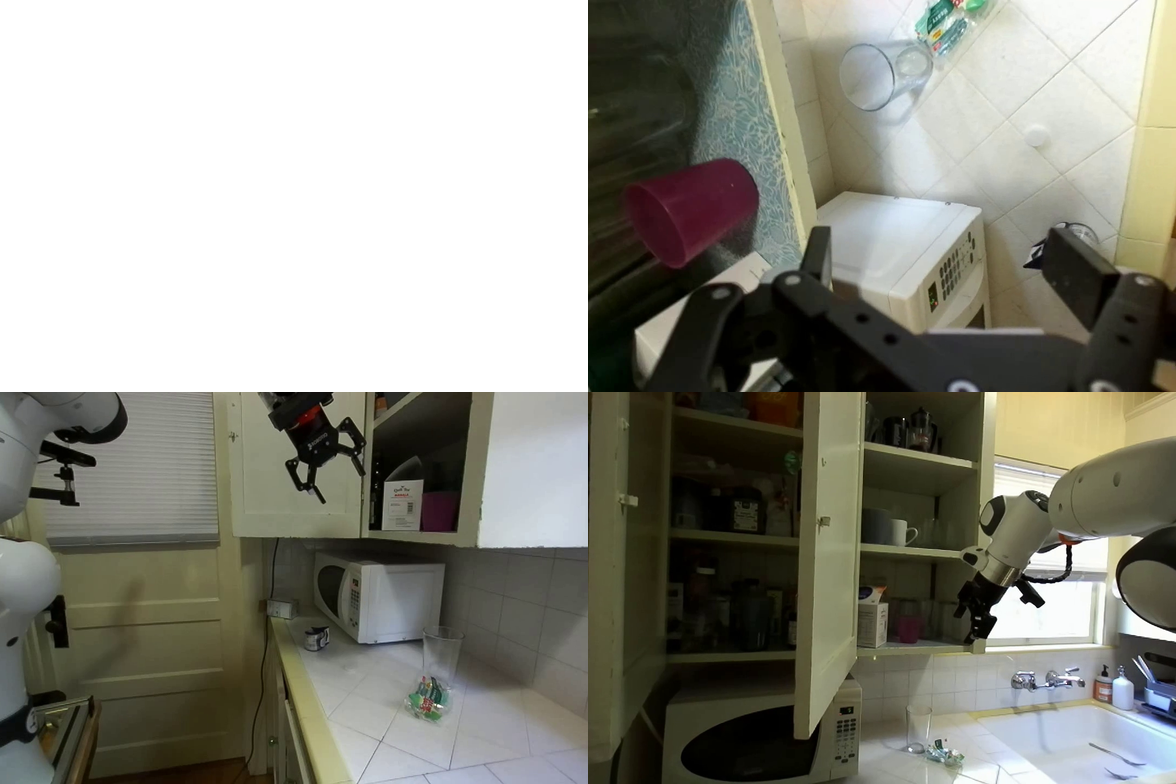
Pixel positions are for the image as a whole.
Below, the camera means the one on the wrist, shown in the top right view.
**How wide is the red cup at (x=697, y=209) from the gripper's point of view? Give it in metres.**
~0.068 m.

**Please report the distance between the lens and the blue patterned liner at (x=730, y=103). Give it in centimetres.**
~32.6 cm.

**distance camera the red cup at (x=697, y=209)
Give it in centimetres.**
~30.3 cm.

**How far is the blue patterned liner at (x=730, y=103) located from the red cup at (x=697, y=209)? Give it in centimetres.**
~9.0 cm.

